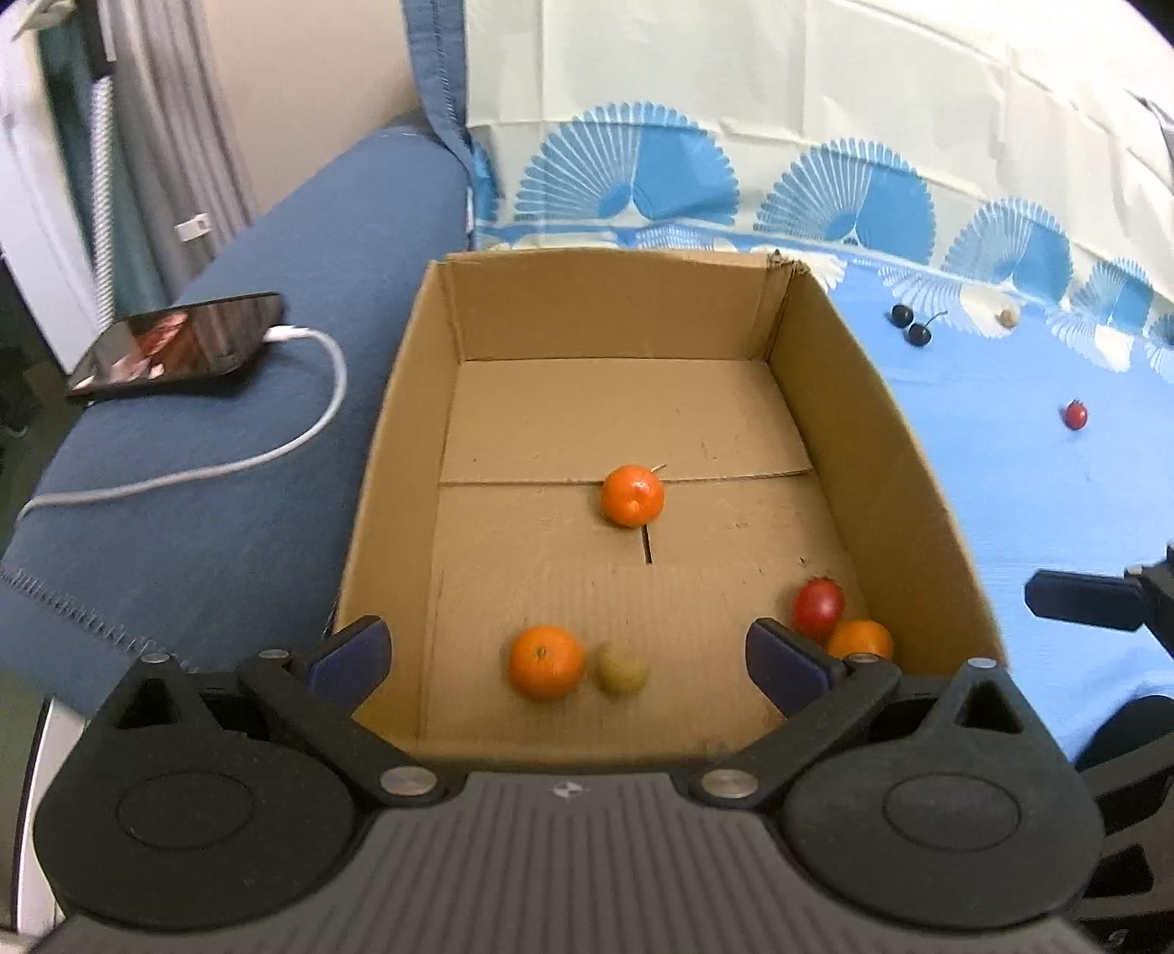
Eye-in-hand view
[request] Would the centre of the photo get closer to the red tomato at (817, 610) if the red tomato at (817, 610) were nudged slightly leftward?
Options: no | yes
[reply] yes
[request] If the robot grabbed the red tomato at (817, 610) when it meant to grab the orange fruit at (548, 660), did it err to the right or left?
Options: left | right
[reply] right
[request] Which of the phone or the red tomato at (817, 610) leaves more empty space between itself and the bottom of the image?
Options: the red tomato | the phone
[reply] the phone
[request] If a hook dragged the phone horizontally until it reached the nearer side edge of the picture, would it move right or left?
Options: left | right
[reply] left
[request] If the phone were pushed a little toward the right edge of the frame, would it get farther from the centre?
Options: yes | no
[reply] no
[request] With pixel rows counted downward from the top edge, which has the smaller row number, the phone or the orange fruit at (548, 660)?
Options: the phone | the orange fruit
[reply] the phone
